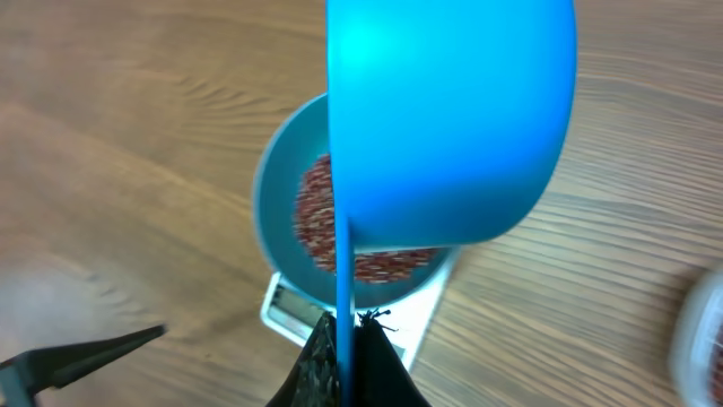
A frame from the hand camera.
Work out how far point x=55, y=19 is from the camera's viewpoint. I need it in centimeters. Format: JSON Answer: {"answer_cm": 60.0}
How far back from the lens is point x=70, y=249? I need it in centimeters. Format: JSON Answer: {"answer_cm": 49.1}
Which is at a greater distance from the camera, point x=323, y=249 or point x=190, y=32? Format: JSON Answer: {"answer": "point x=190, y=32"}
Is point x=525, y=364 farther from the camera than point x=75, y=179, or is it the other way around? Format: JSON Answer: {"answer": "point x=75, y=179"}
Quick one: depth of point x=329, y=299? I need it in centimeters. Format: JSON Answer: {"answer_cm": 26.7}
